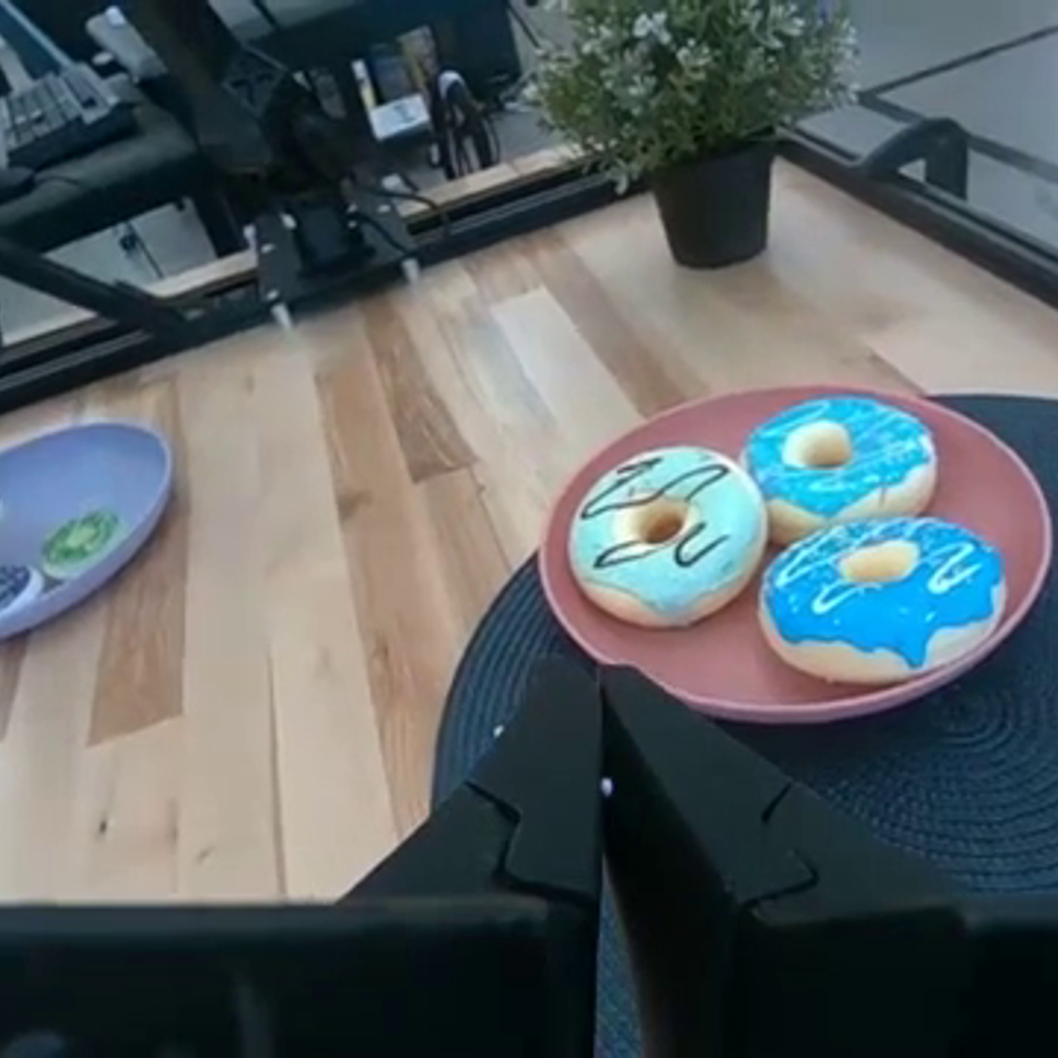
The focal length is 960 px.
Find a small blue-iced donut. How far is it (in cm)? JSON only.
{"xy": [841, 454], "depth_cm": 40.3}
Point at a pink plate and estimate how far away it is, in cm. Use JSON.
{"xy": [712, 659], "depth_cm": 36.1}
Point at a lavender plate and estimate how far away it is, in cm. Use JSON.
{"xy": [92, 468], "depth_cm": 60.1}
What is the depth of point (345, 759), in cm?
38.2
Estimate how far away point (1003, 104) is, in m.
2.760
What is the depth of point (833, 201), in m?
0.671
